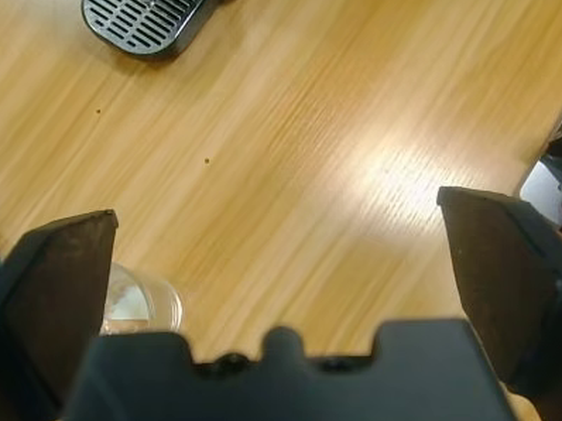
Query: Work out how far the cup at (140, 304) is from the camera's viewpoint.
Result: About 31.8 centimeters.
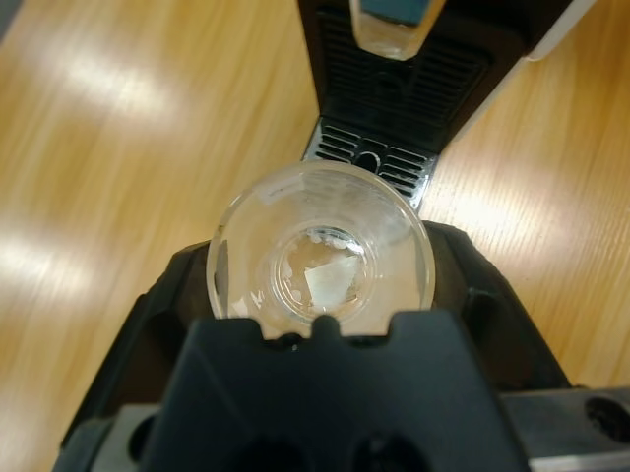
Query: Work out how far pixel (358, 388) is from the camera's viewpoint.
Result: About 4.6 centimeters.
